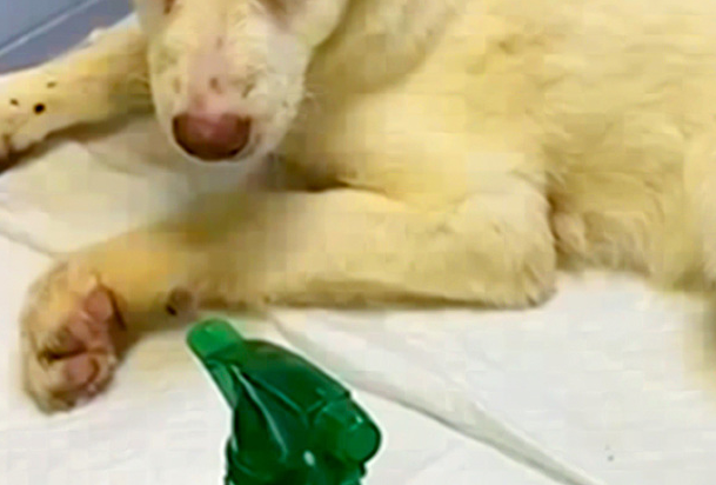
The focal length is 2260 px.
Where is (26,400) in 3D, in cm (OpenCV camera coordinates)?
(-17, 8, 117)

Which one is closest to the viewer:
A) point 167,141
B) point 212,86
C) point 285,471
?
point 285,471

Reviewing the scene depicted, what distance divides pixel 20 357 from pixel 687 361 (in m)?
0.35

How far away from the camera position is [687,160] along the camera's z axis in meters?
1.17

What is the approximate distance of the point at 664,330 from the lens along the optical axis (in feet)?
3.89

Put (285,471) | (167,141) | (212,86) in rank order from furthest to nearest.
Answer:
(167,141)
(212,86)
(285,471)

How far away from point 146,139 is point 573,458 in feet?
1.18

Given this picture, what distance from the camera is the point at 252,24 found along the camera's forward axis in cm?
111

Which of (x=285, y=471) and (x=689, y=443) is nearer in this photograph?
(x=285, y=471)

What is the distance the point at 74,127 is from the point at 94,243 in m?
0.11

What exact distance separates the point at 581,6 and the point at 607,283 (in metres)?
0.15

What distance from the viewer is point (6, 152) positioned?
52.1 inches

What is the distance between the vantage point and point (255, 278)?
120cm

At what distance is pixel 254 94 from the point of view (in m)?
1.10

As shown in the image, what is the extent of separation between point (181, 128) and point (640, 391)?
27 cm

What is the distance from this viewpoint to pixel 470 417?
1140mm

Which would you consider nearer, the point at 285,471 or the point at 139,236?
the point at 285,471

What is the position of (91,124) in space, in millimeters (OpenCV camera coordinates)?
(-157, -70, 1345)

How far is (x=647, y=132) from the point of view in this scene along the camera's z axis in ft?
3.87

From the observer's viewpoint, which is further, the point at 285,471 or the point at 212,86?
the point at 212,86

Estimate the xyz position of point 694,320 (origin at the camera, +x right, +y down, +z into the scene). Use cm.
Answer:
(18, 4, 119)

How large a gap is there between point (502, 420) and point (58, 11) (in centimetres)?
47

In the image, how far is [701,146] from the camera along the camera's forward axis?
1162mm
